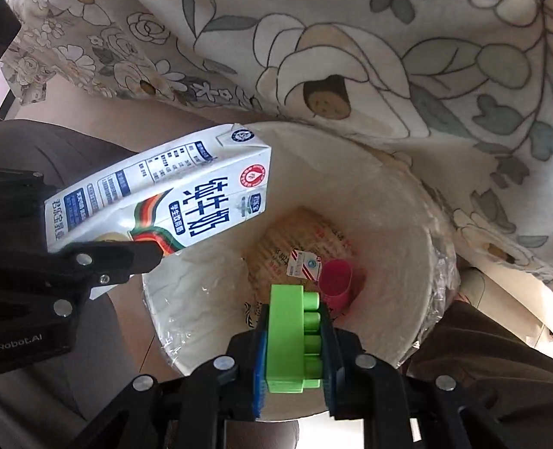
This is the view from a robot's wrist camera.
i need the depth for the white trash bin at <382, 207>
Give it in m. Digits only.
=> 0.216
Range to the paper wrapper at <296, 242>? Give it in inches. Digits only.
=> 17.7
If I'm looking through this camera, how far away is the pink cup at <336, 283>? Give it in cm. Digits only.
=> 39.6
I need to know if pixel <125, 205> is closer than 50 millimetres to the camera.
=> No
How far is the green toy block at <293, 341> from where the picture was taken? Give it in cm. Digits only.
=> 9.1
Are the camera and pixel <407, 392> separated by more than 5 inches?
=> No
